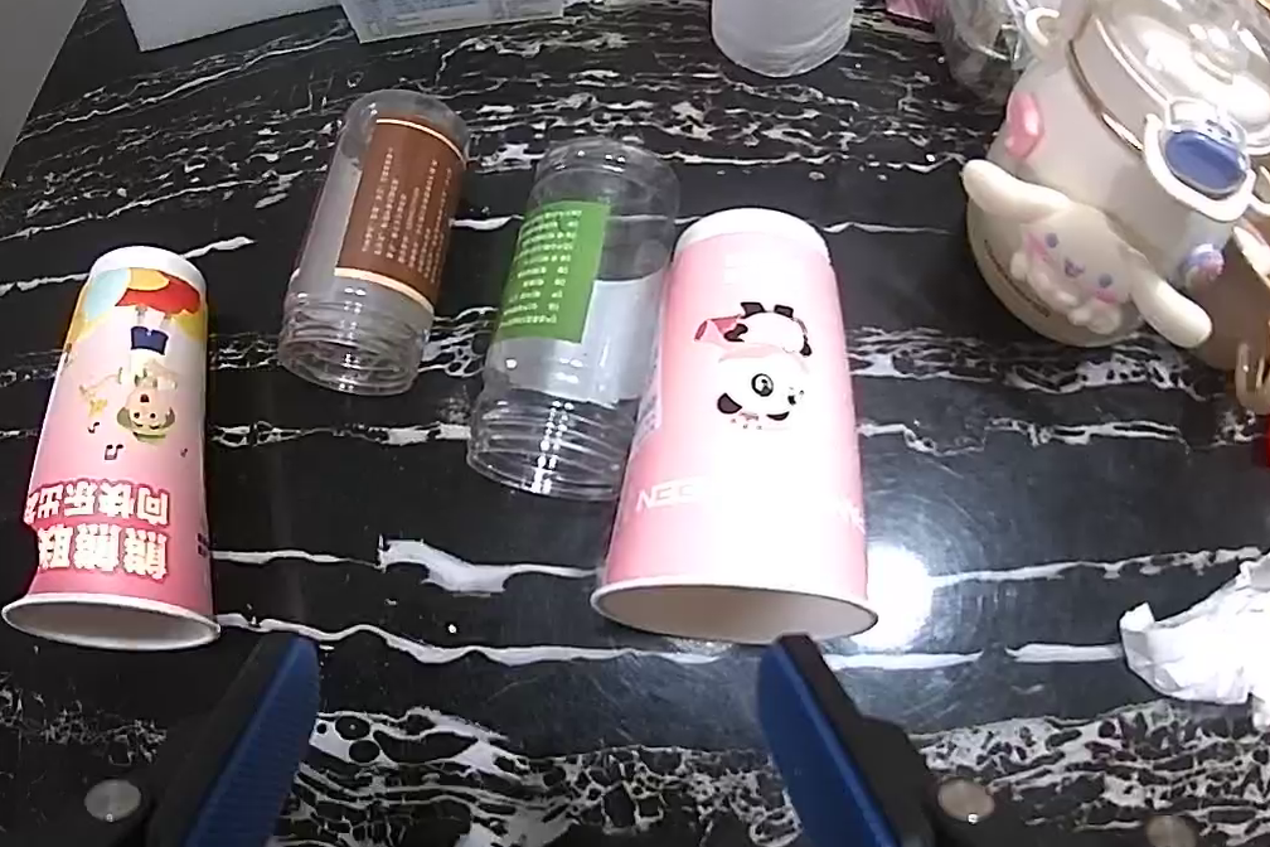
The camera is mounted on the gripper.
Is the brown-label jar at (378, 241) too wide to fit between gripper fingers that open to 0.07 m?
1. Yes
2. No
2

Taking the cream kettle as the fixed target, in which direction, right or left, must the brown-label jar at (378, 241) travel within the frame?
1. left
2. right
2

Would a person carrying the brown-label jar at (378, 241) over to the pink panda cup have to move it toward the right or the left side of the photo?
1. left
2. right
2

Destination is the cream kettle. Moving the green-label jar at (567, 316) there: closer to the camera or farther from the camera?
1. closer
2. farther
1

